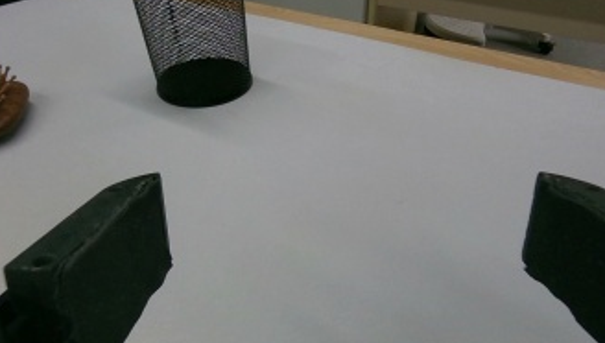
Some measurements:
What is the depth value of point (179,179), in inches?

It's roughly 10.1 in from the lens.

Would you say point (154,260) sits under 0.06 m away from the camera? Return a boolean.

False

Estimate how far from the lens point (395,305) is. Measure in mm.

It's about 184 mm away.

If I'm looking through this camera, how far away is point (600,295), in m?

Depth: 0.075 m.

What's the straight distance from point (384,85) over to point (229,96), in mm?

~134 mm

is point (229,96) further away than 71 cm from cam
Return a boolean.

False

